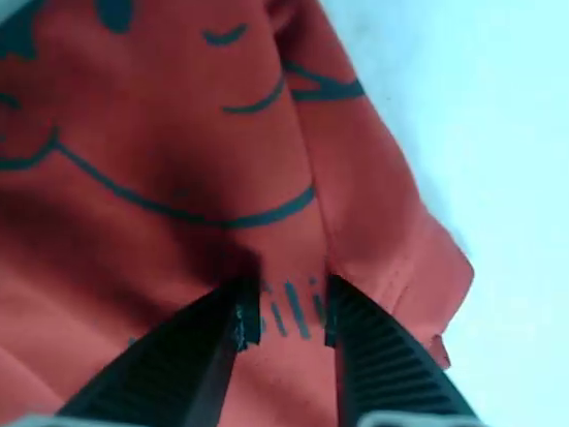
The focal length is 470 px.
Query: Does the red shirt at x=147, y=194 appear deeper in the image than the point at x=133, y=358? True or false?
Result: True.
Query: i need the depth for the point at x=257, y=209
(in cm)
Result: Approx. 12.2 cm.
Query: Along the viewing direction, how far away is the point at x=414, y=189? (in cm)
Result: Approx. 13.0 cm.
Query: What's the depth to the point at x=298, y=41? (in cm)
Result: Approx. 11.5 cm.
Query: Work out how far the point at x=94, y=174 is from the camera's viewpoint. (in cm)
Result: Approx. 12.0 cm.
